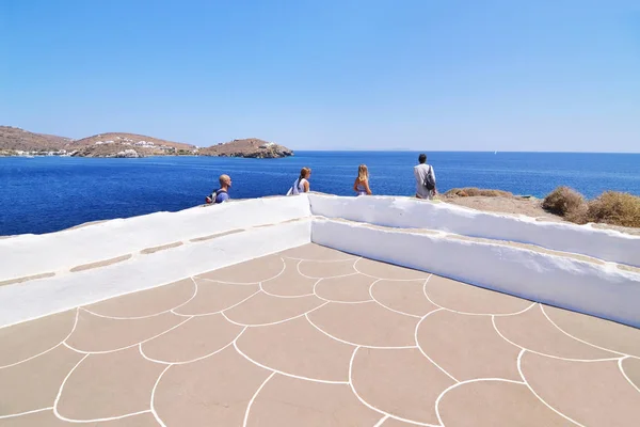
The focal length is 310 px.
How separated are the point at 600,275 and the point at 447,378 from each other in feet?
5.63

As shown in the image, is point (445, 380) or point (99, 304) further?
point (99, 304)

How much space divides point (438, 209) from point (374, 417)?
2.71 m

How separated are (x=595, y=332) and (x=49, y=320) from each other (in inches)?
166

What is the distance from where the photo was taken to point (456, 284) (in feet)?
10.6

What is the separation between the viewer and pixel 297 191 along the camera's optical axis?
5.66 meters

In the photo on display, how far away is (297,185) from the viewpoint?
5625 millimetres

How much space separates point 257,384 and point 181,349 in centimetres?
68

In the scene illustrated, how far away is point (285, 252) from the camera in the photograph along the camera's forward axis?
14.0 ft

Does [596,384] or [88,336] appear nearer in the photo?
[596,384]

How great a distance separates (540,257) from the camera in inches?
112

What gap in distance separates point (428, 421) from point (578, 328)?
168cm

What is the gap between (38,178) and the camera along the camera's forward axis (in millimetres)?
45750

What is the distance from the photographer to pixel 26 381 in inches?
72.9

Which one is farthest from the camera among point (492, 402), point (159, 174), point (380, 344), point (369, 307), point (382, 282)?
point (159, 174)

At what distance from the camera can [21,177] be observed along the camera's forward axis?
46625 mm

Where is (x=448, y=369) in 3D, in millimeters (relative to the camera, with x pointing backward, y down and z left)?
(-1947, 968, -796)

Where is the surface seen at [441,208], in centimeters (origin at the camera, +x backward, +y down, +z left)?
(-379, -6, -146)

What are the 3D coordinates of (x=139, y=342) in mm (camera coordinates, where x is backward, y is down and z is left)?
(-2238, 915, 1287)

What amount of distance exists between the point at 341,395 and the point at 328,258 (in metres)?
2.33

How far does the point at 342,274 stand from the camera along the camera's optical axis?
11.5 ft

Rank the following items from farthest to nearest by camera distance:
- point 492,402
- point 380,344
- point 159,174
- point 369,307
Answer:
point 159,174, point 369,307, point 380,344, point 492,402

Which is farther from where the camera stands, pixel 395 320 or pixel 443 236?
pixel 443 236
